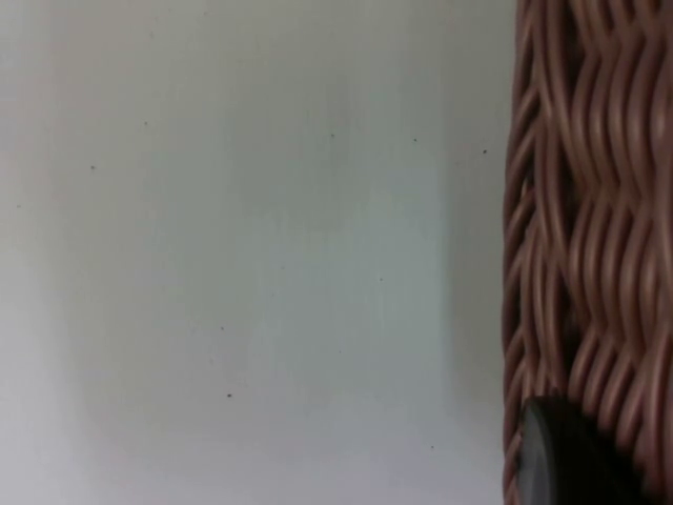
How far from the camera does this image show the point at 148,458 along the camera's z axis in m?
0.231

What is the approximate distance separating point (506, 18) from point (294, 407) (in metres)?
0.172

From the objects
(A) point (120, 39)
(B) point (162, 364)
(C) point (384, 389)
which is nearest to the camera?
(A) point (120, 39)

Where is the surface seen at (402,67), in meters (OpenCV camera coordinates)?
(0.023, -0.073, 0.240)

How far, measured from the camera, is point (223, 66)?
0.704ft

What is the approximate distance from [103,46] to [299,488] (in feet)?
0.578

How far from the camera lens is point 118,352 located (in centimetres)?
22.0

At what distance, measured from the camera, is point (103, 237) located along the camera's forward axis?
0.690 ft

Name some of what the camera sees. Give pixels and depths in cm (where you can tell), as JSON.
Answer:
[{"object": "woven wall", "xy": [590, 211]}, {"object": "white table", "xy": [242, 254], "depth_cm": 23.0}]

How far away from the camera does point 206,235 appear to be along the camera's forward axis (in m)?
0.223

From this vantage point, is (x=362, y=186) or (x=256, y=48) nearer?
(x=256, y=48)

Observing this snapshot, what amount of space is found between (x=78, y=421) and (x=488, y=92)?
0.194 meters

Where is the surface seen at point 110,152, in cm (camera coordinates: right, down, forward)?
(-7.3, -3.6, 20.6)

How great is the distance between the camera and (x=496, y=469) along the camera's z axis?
29.9cm

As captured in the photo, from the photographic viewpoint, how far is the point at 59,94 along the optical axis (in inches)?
7.76

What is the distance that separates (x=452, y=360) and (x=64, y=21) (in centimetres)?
19.1

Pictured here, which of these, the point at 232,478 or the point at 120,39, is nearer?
the point at 120,39

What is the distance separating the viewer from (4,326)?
204mm
